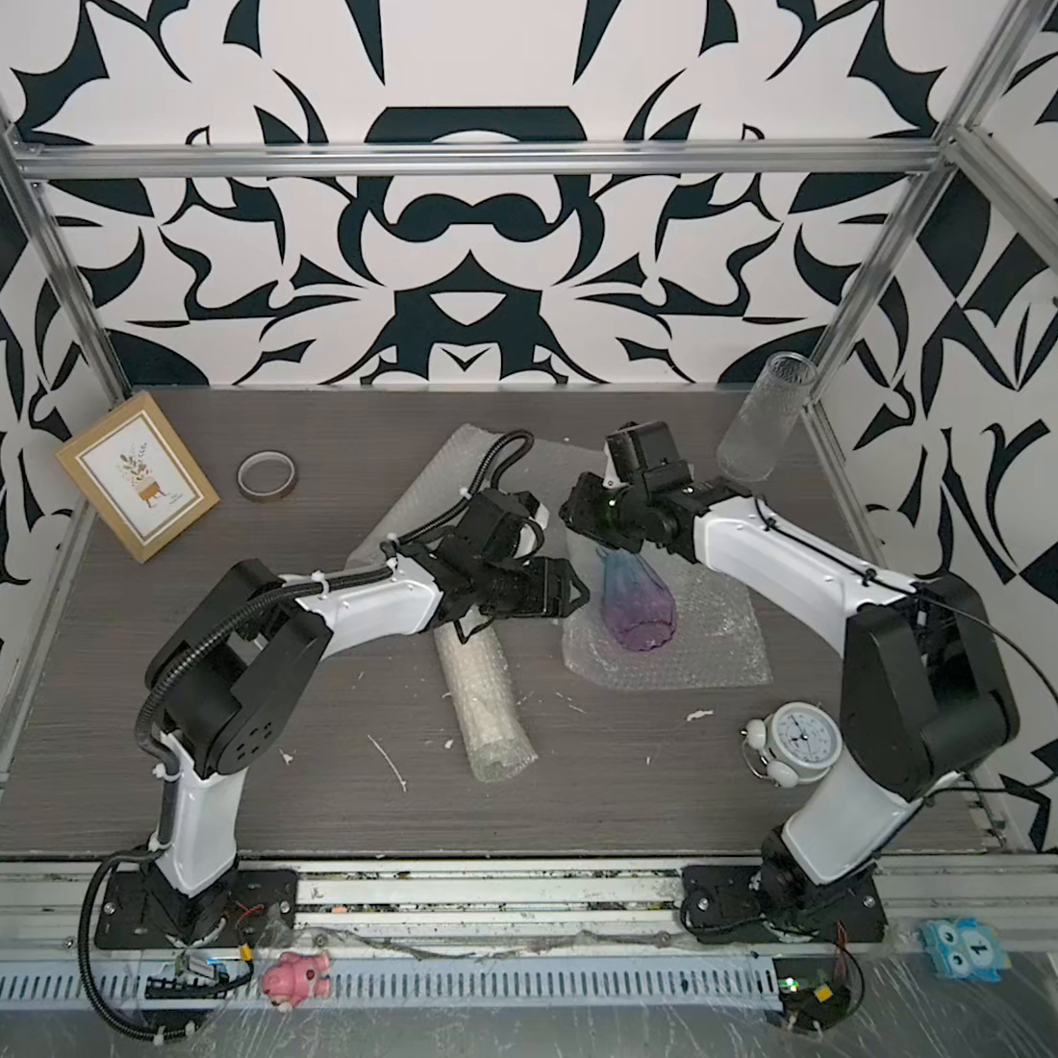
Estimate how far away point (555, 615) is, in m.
0.809
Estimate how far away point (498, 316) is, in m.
1.154
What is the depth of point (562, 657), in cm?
88.0
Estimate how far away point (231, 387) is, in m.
1.268
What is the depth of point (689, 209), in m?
1.021
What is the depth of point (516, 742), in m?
0.809
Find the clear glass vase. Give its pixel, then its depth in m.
(753, 440), 1.090 m
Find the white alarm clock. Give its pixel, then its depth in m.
(798, 743), 0.826 m
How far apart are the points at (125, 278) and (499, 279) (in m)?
0.564
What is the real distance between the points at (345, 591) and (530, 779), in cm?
40.1
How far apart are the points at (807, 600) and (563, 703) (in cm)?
41.7
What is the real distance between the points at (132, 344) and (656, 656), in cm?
93.0
